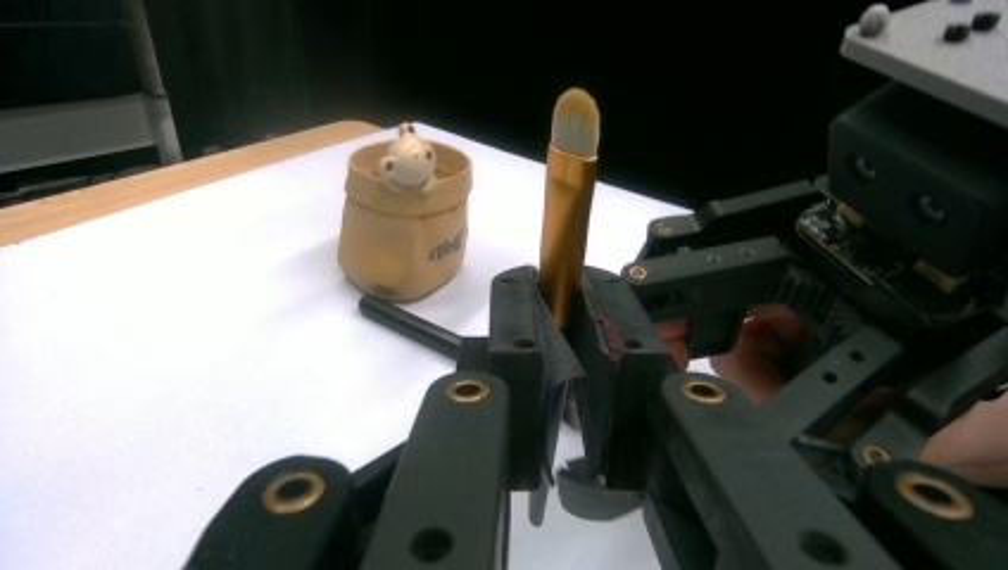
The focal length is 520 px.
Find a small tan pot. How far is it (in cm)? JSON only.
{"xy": [407, 226], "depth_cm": 29.1}
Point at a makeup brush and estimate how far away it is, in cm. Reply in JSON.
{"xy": [567, 207], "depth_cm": 9.6}
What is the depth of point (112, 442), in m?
0.217
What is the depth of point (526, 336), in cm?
8.4
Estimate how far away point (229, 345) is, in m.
0.272
